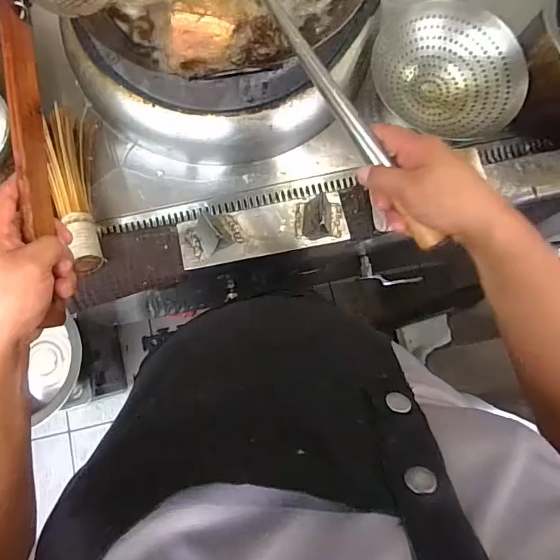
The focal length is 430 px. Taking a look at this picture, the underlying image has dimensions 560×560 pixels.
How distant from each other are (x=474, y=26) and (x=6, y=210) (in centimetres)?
75.5

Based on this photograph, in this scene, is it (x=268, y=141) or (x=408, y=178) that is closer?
(x=408, y=178)

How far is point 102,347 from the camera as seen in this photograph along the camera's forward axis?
120.4 cm

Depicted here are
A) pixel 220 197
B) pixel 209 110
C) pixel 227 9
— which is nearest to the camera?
pixel 227 9

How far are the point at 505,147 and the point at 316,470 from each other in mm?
719

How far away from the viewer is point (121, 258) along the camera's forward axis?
63.1 cm

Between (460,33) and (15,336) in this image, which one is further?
(460,33)

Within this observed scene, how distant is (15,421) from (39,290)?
0.370 ft

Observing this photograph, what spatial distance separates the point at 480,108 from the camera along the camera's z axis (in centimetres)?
72.9

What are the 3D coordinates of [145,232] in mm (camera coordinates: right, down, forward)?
(-209, -75, 643)

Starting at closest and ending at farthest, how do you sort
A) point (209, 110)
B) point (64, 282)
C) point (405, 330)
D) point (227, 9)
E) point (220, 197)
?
point (64, 282) < point (227, 9) < point (209, 110) < point (220, 197) < point (405, 330)

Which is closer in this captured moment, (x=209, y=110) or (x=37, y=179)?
(x=37, y=179)

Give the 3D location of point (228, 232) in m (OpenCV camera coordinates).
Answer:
(-0.082, -0.075, 0.648)

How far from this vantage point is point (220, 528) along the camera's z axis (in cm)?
21.9

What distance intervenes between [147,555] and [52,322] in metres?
0.230

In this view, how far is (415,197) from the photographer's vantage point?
15.22 inches

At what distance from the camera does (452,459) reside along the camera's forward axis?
0.251 meters

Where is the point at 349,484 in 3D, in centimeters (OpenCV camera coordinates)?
(3.4, 10.4, 23.8)

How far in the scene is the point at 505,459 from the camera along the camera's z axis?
0.829 feet

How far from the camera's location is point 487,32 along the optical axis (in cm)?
71.9

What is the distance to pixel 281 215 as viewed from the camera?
67.0 centimetres

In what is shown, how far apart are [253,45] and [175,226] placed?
0.923ft

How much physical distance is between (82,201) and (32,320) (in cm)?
35.5
